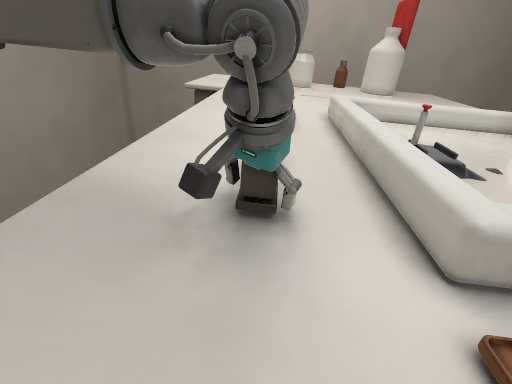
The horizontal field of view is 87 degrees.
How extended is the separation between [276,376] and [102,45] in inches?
10.46

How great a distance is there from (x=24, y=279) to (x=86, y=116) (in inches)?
88.77

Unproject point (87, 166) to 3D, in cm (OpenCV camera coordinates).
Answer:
(-133.3, -20.2, 215.3)

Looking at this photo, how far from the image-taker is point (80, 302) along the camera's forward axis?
207 mm

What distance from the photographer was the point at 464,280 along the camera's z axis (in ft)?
0.816

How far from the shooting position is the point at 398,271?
0.875ft

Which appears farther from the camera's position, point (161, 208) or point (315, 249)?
point (161, 208)

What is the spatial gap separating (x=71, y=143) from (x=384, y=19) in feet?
8.342

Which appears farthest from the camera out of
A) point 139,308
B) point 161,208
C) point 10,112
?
point 10,112

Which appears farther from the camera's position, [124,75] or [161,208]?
[124,75]

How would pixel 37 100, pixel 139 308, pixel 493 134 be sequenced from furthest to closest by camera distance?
pixel 37 100 → pixel 493 134 → pixel 139 308

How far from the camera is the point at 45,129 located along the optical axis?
5.634 ft

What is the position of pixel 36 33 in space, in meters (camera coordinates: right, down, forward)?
(-0.173, -0.125, 0.215)

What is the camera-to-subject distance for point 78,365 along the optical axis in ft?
0.550

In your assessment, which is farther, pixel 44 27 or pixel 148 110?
pixel 148 110

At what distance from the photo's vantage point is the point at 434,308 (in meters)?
0.230

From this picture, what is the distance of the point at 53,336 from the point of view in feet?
0.598

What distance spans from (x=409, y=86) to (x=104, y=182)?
2.631 metres

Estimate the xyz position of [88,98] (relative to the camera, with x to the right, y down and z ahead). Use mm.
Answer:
(-1278, -714, 2076)

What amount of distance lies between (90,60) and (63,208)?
7.400 feet

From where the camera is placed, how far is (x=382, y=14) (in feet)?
6.940

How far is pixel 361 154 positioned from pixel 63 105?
6.769 feet

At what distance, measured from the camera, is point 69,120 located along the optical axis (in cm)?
190.9
